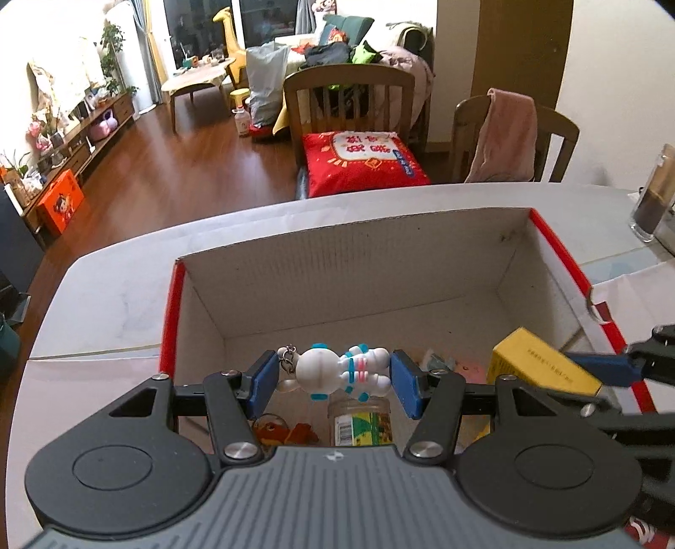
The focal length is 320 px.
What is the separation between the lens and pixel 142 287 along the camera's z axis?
0.318 m

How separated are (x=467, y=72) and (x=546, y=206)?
168.0 cm

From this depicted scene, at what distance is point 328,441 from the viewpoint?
0.208m

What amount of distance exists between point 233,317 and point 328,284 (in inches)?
3.22

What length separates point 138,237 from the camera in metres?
0.375

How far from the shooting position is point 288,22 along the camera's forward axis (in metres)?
3.074

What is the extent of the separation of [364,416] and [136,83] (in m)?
4.622

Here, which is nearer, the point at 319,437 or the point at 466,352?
the point at 319,437

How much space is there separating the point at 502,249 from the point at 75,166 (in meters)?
3.051

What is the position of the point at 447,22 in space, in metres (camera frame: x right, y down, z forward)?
(0.637, -1.450, 1.233)

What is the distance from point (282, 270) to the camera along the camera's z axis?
219 millimetres

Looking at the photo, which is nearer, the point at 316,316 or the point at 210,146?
the point at 316,316

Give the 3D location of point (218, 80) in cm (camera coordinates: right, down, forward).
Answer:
(-106.0, -184.1, 233.5)

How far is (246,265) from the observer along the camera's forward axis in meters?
0.209

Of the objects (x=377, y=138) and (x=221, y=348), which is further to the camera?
(x=377, y=138)

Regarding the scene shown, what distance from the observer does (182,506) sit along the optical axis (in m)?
0.040

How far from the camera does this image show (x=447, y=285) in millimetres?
264
